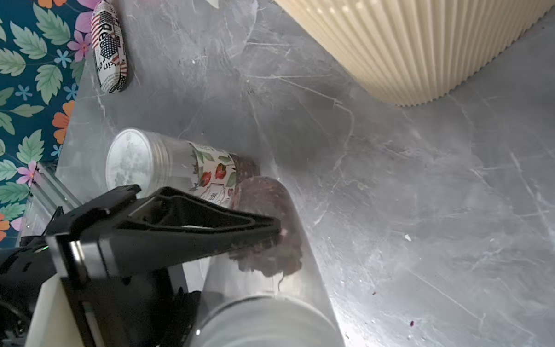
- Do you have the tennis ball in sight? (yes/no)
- No.
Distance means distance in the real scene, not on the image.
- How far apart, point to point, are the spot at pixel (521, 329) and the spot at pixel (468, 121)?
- 6.4 inches.
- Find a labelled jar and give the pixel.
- (197, 165)
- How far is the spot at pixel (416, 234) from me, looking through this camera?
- 11.8 inches.
